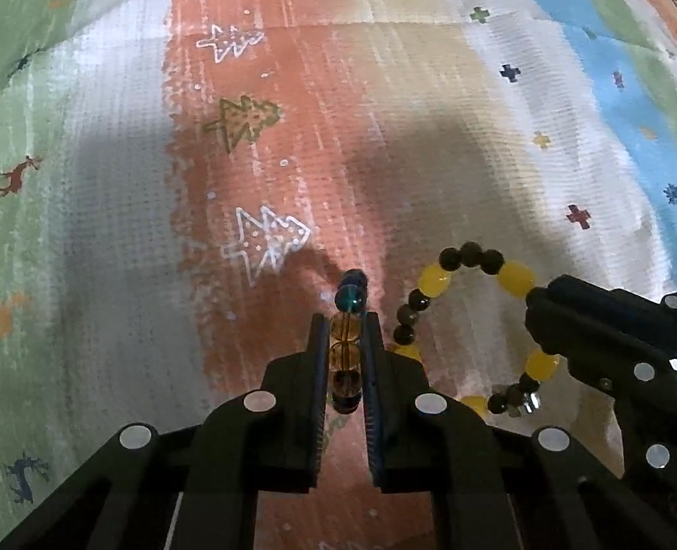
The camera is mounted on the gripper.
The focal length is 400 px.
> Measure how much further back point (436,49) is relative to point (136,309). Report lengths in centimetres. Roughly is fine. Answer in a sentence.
Along the viewing axis, point (436,49) lies beyond point (136,309) by 7cm.
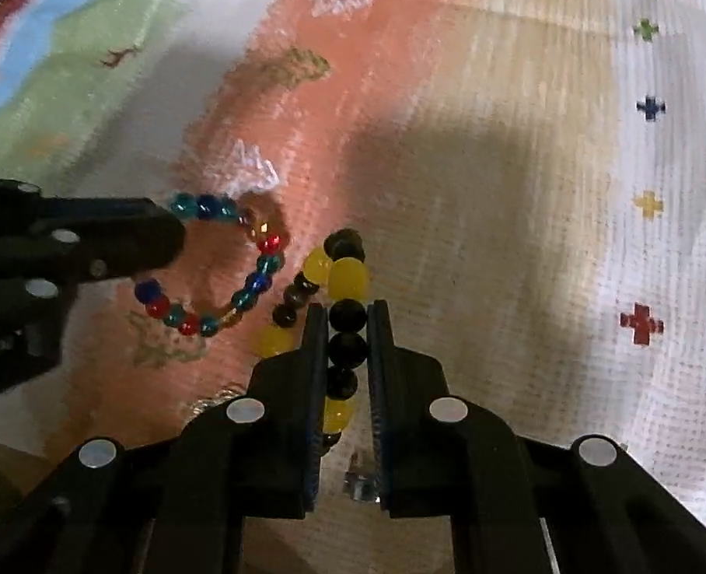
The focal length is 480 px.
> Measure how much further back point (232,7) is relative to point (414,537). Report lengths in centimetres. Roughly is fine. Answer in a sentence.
Along the viewing axis, point (232,7) lies beyond point (414,537) by 11cm.
